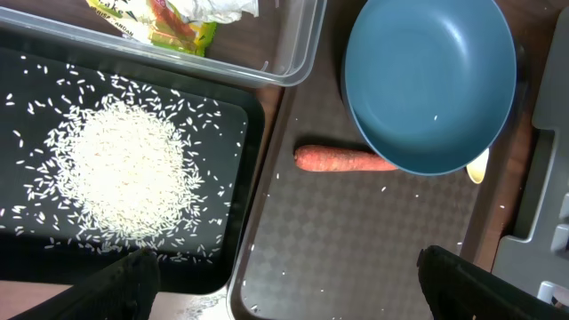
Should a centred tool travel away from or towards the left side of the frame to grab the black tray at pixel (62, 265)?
towards
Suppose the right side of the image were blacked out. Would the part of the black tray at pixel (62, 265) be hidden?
no
